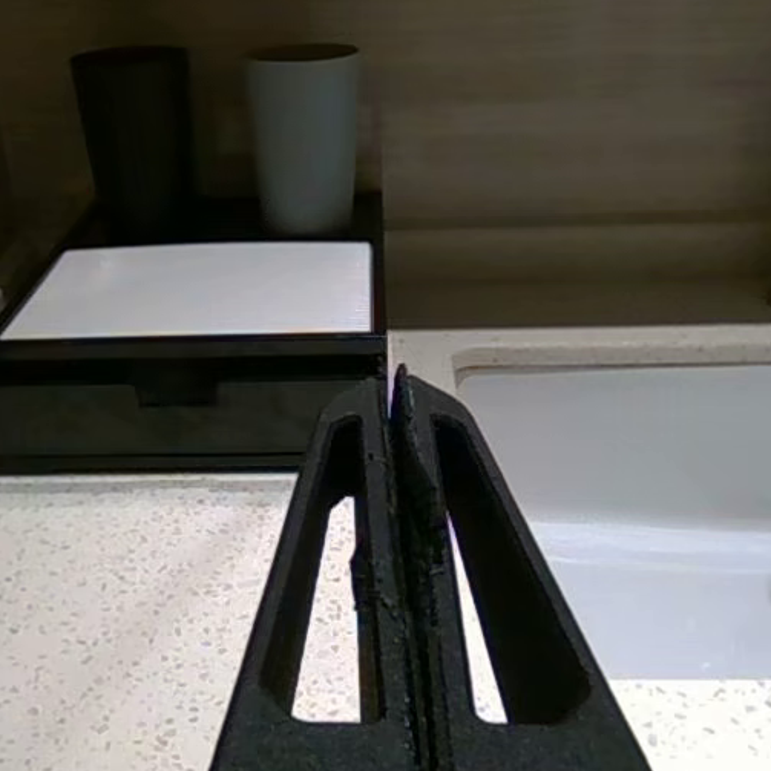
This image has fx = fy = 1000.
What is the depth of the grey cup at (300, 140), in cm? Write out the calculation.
True size ≈ 6.3 cm
Endpoints: (253, 140), (354, 140)
Apparent size = 354 - 253 = 101 px
Depth = focal length * true size / apparent size = 1000 * 6.3 / 101 = 62.4 cm
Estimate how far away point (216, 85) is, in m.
0.68
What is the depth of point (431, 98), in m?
0.68
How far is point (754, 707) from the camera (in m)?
0.38
